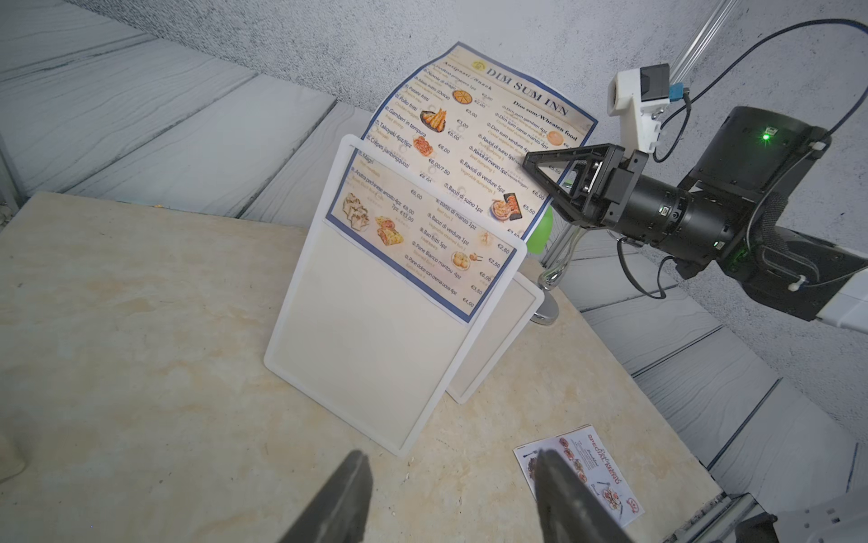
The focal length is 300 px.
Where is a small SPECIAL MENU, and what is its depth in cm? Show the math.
Position in the image: (447, 255)
Endpoints: (340, 184), (492, 286)
Size in the image = √((492 - 340)² + (286 - 184)²) = 183 px
Real size ≈ 19.2 cm
Depth = focal length · real size / size in the image = 300 · 19.2 / 183 = 31.5 cm
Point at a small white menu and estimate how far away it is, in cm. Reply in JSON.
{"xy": [580, 447], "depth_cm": 53.2}
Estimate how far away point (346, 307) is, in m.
0.36
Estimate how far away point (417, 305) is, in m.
0.34
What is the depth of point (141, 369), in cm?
33.1
